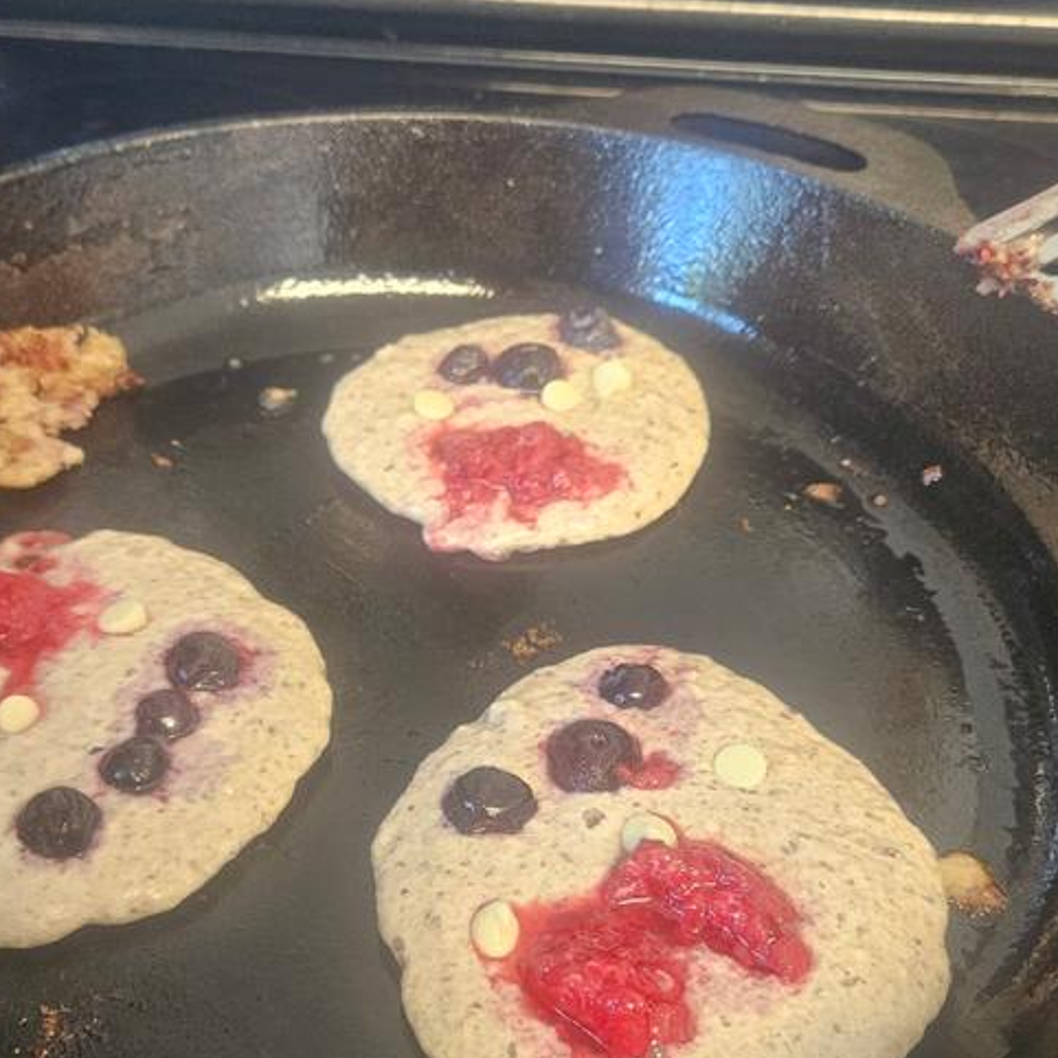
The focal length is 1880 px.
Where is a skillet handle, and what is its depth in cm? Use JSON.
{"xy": [791, 143], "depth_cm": 44.2}
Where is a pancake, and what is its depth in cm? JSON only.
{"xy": [668, 925], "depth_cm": 33.8}
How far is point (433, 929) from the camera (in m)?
0.343
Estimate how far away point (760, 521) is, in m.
0.409
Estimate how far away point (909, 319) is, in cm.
41.8
